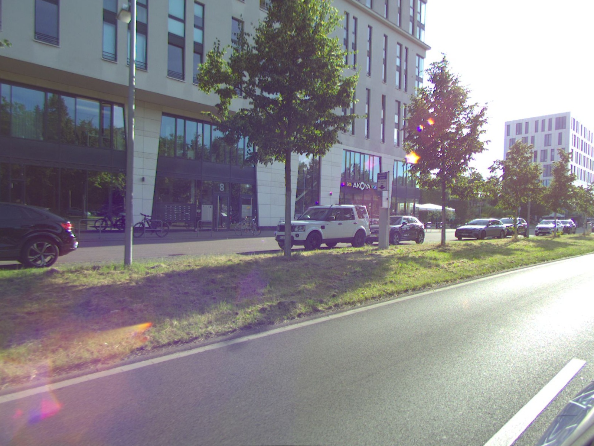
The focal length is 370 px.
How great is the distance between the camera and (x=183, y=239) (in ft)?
57.5

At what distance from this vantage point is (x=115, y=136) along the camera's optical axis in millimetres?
20209

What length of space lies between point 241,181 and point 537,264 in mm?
17981

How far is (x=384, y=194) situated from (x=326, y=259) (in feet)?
88.2

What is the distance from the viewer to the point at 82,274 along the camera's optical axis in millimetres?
7523

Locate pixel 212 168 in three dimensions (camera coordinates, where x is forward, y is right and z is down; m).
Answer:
(23.96, -5.52, -3.43)

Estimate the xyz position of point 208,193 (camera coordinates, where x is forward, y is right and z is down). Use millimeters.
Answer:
(27276, -6610, -2113)

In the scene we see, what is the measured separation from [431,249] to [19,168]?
752 inches

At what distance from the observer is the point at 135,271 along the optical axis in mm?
8172

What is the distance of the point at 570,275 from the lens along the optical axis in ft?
33.3

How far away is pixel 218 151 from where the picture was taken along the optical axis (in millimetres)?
51130

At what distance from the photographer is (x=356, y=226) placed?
16175 mm

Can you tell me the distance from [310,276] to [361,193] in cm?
2762

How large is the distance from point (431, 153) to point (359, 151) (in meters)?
17.1

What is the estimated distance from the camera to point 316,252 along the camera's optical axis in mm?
12437

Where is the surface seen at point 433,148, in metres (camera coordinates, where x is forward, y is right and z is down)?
(17.81, 6.50, -3.44)

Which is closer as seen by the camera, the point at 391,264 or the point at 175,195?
the point at 391,264

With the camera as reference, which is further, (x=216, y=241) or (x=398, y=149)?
(x=398, y=149)

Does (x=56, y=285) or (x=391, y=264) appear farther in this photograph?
(x=391, y=264)

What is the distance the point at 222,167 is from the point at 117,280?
1769 centimetres

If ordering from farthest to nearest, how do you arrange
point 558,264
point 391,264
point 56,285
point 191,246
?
point 191,246, point 558,264, point 391,264, point 56,285

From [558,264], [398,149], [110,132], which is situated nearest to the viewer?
[558,264]

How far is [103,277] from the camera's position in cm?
749
